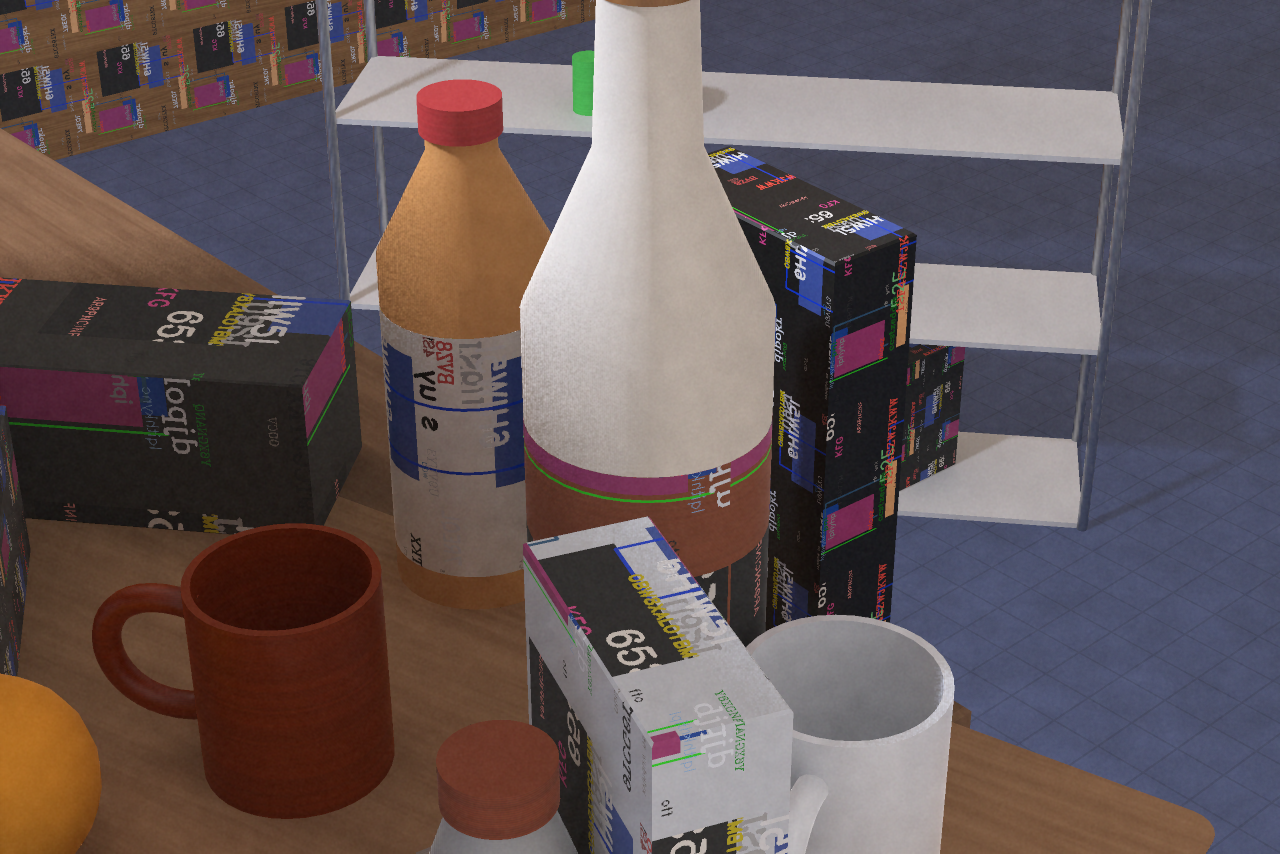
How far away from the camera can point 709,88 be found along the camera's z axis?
2316 millimetres

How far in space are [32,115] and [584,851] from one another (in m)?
2.810

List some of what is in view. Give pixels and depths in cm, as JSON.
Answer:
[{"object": "mug", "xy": [275, 688], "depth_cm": 70.2}]

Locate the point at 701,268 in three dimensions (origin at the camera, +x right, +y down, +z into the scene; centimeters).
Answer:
(1.7, -4.5, 61.4)

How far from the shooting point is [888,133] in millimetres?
2210

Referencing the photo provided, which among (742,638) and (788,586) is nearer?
(742,638)

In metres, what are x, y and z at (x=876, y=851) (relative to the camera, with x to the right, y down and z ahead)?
(0.070, 0.126, 0.647)

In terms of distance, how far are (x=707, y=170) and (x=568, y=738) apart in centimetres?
16.6

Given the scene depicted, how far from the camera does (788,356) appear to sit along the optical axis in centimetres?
70.1

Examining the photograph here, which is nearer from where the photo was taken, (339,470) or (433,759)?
(433,759)

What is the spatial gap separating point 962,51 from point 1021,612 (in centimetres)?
160.9

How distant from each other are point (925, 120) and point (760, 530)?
1630 mm

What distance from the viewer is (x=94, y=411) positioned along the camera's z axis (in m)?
0.858

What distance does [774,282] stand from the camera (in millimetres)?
695

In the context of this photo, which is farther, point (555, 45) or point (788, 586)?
point (555, 45)

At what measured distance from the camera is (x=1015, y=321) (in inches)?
91.21

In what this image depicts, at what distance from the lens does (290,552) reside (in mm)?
751

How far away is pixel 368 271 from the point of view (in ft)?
7.946
